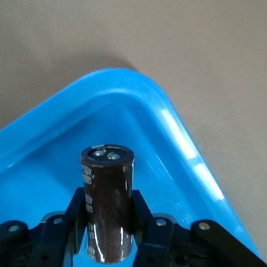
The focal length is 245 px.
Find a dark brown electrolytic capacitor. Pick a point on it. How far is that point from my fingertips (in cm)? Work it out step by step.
Where the fingertips would meet: at (109, 210), depth ≈ 16.4 cm
Dark brown electrolytic capacitor: at (107, 201), depth ≈ 12.6 cm
Forward = object depth - fingertip depth = 12.6 - 16.4 = -3.8 cm
Right of the fingertips ≈ 0.1 cm
Down from the fingertips ≈ -2.0 cm
Distance = √(forward² + right² + down²) = √((-3.8)² + 0.1² + (-2.0)²) = 4.3 cm
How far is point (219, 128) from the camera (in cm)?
17.7
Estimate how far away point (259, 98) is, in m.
0.174
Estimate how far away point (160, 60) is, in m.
0.162
